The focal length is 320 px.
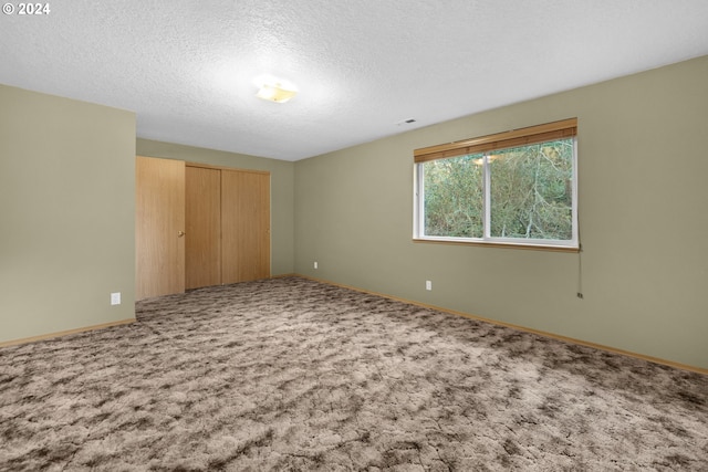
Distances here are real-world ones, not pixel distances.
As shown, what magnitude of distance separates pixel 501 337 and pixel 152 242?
189 inches

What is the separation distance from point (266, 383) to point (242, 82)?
2.54 meters

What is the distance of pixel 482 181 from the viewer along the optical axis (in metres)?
3.82

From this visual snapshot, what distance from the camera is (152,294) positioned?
188 inches

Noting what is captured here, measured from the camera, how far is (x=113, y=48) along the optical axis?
91.7 inches

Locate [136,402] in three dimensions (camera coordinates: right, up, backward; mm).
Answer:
(-1351, -1038, -1992)

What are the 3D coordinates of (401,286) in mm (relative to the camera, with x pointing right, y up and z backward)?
(679, -734, -4625)

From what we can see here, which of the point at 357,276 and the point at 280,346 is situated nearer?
the point at 280,346

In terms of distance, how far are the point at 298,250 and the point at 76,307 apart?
376 cm

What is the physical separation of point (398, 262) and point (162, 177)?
12.4 feet

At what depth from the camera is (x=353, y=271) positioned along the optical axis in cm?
540

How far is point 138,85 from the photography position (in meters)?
2.96

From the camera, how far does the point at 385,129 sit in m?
4.43

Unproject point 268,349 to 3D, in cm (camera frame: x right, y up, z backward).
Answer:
(-76, -102, -286)

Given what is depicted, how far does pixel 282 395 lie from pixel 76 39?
2809mm

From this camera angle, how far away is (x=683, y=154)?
8.21 ft

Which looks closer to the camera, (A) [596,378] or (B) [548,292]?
(A) [596,378]

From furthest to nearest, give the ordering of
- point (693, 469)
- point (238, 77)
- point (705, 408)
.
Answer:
point (238, 77) > point (705, 408) > point (693, 469)

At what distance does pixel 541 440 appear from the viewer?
167cm

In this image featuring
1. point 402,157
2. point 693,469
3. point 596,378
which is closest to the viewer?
point 693,469

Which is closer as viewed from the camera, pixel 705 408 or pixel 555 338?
pixel 705 408

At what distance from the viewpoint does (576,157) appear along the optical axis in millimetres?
3039

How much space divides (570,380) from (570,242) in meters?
1.40
